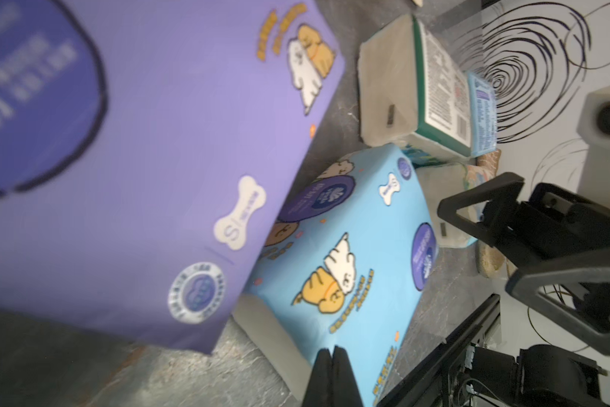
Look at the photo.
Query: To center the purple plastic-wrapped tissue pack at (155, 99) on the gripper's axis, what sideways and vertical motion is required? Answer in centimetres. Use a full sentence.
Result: The in-plane displacement from the gripper axis to the purple plastic-wrapped tissue pack at (155, 99) amounts to 4.5 cm left and 8.4 cm up.
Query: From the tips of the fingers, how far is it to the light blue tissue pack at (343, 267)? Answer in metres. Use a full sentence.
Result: The separation between the fingertips and the light blue tissue pack at (343, 267) measures 0.035 m.
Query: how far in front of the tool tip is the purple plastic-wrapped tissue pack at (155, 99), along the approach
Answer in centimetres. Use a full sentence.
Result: Moving straight along its axis, the tool tip reaches the level of the purple plastic-wrapped tissue pack at (155, 99) after 0.6 cm.
